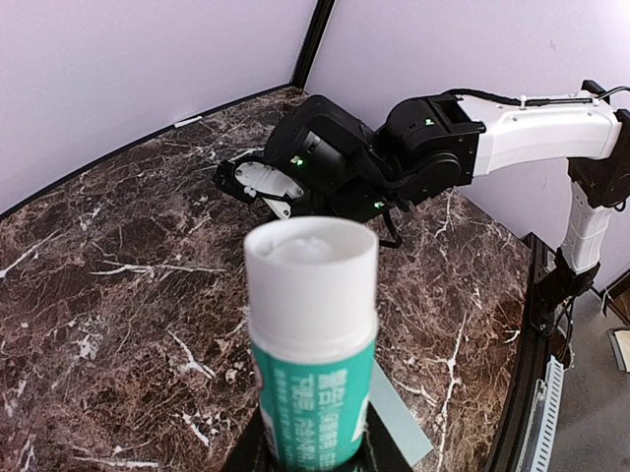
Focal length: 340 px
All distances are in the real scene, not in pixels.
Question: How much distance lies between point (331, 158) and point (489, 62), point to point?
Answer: 57.7 centimeters.

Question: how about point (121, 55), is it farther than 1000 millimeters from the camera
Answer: No.

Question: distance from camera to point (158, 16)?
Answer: 40.4 centimeters.

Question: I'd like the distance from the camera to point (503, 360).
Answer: 43.9 centimeters.

